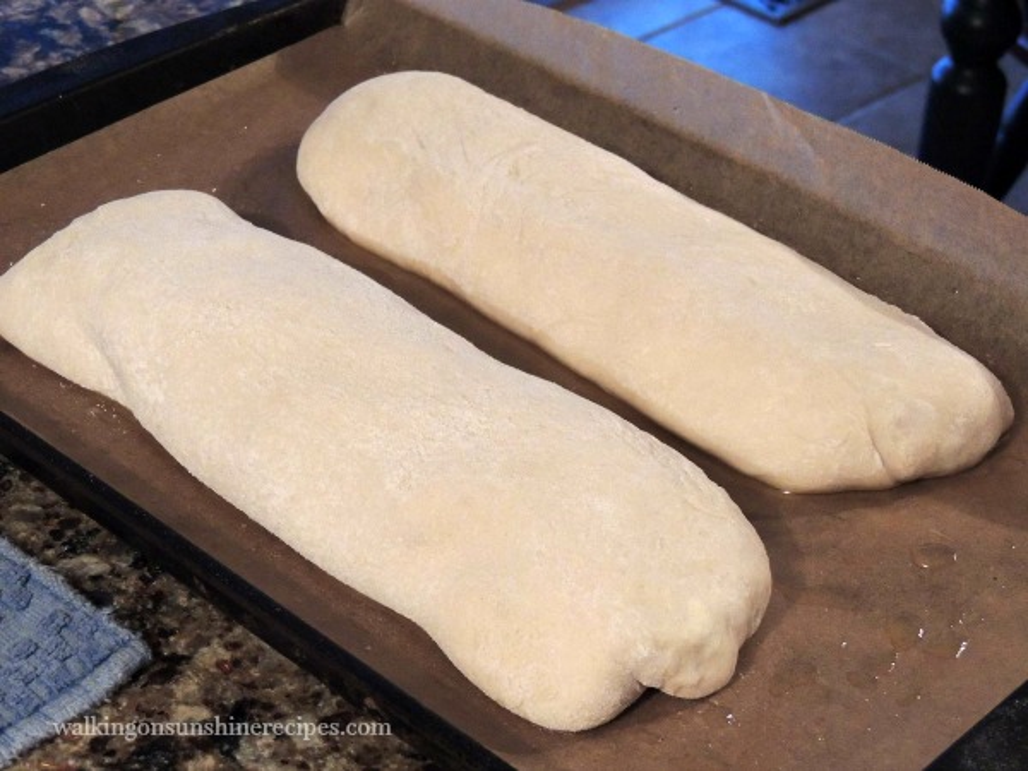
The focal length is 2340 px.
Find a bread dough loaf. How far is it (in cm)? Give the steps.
Pixel: (648, 288)
Edges: (319, 119), (977, 458)
Size in the image = √((977 − 319)² + (458 − 119)²) = 740 px
Actual size ≈ 29.0 cm
Distance from the camera = focal length × actual size ÷ size in the image = 2340 × 29.0 ÷ 740 = 91.7 cm
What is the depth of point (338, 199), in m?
0.996
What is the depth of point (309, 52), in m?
1.093
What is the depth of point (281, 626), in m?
0.787
